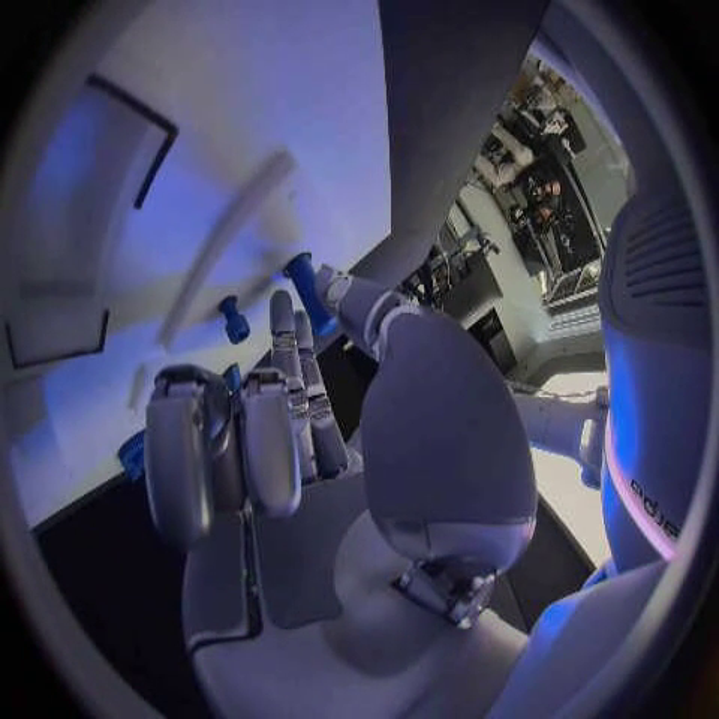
Q1. Does the small blue peg at 307,276 fall at a range of less than 5 centimetres from the camera? Return a boolean.
A1. False

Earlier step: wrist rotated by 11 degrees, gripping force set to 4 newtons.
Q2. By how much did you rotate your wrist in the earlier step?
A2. I rotated my wrist by 11 degrees.

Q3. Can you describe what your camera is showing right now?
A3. My grey robotic hand is reaching toward some blue objects by a pale surface with black corner markings, with part of a robot body on the right and a cluttered room behind.

Q4. From this vantage point, how far off is the surface at 451,193? Reply in plain English.
A4. 22.6 centimetres, roughly.

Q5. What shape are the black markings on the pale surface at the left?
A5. L-shaped, like corner brackets

Q6. camera to the surface at 375,211 longer than camera to the surface at 388,138? Return a boolean.
A6. True

